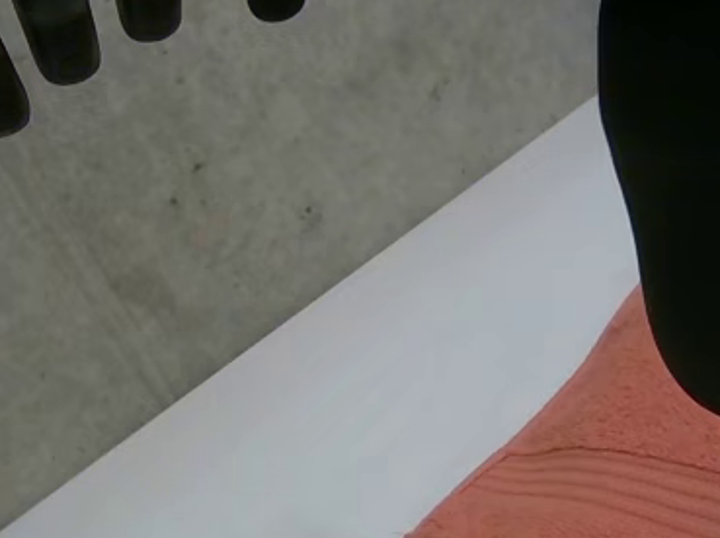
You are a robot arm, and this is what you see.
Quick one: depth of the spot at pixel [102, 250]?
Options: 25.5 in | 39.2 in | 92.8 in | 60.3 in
25.5 in
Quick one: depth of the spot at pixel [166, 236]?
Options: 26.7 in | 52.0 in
26.7 in
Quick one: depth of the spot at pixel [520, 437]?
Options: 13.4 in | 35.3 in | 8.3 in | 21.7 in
13.4 in
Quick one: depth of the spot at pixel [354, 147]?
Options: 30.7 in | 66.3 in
30.7 in
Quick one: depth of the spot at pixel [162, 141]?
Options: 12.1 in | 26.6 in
26.6 in
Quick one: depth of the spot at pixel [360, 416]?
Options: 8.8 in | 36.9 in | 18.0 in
18.0 in
